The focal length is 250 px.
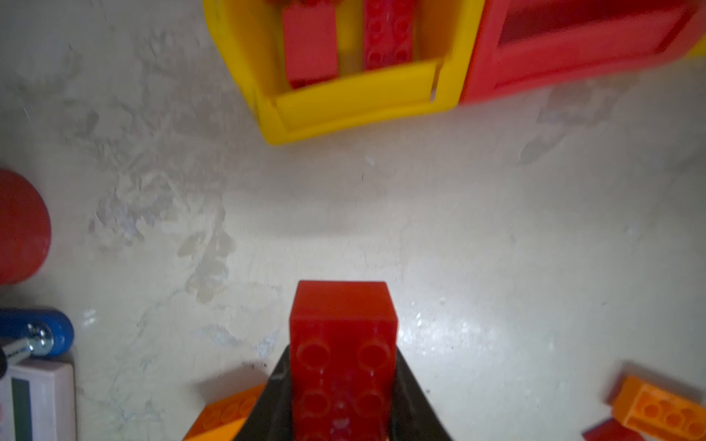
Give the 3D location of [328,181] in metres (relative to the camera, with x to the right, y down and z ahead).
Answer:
(-0.010, -0.023, 0.186)

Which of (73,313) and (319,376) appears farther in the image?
(73,313)

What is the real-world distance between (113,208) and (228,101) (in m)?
0.125

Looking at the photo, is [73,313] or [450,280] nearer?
[450,280]

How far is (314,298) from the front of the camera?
0.080 m

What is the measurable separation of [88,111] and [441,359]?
0.330 meters

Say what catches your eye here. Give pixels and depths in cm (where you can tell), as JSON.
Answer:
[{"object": "red brick", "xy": [343, 344], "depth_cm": 7.2}, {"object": "blue stapler", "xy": [38, 332]}]

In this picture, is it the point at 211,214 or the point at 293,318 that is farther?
the point at 211,214

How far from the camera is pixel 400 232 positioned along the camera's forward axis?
0.185m

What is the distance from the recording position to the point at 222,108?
186 mm

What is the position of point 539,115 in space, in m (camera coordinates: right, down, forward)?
(0.139, -0.065, 0.172)

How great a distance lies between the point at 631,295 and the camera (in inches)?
7.00

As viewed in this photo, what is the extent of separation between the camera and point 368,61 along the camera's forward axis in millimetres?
159

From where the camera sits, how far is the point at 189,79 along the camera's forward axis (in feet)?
0.611

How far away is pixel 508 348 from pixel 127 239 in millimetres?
310

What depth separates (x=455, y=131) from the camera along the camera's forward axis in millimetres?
177

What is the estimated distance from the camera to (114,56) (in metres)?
0.188

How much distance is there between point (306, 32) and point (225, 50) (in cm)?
5.5
